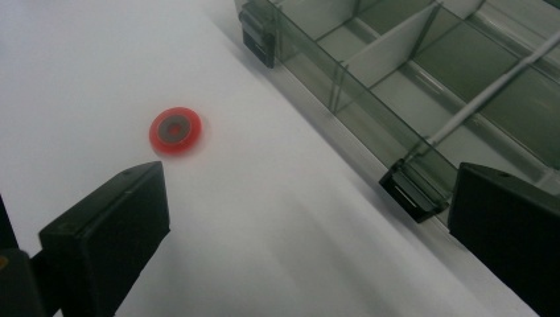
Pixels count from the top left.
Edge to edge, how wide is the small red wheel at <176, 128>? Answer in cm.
Approximately 2.8 cm.
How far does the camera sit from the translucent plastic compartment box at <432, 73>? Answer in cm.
Approximately 16.7 cm.
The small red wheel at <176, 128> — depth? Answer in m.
Approximately 0.158 m.
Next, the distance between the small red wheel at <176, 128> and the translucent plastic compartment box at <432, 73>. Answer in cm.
Approximately 15.1 cm.
